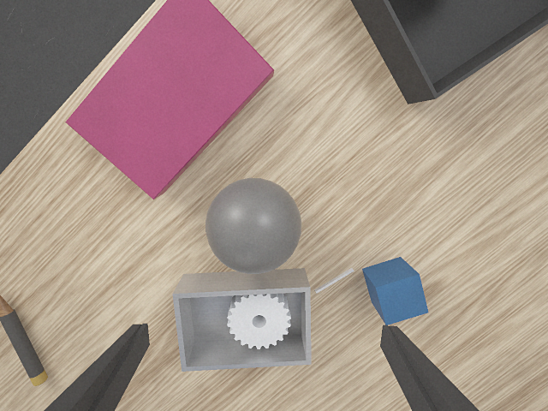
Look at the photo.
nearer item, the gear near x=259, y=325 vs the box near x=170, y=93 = box
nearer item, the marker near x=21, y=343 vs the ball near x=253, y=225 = ball
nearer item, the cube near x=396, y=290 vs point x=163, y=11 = point x=163, y=11
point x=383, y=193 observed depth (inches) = 10.5
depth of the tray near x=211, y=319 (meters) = 0.286
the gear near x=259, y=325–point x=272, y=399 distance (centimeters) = 9.8
